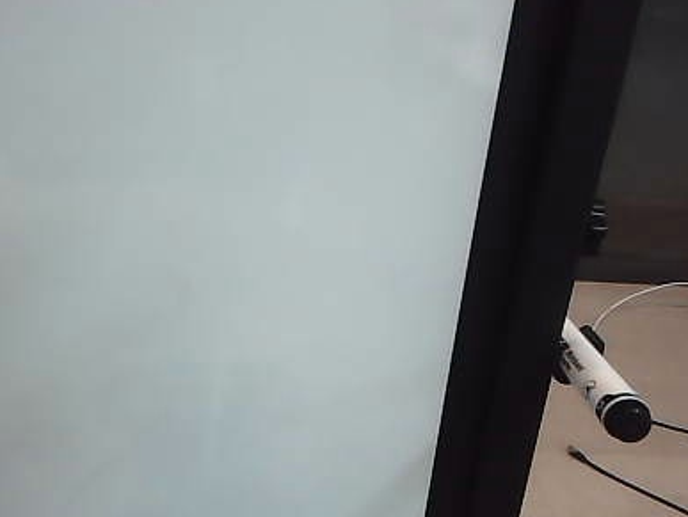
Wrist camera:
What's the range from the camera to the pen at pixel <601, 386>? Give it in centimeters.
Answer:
28.0
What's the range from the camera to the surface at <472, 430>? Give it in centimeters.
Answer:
33.2
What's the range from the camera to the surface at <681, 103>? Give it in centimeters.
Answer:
238.9
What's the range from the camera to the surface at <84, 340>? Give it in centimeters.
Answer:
30.5
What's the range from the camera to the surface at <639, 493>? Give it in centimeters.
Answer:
163.1
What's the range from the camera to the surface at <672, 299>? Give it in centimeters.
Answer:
256.5
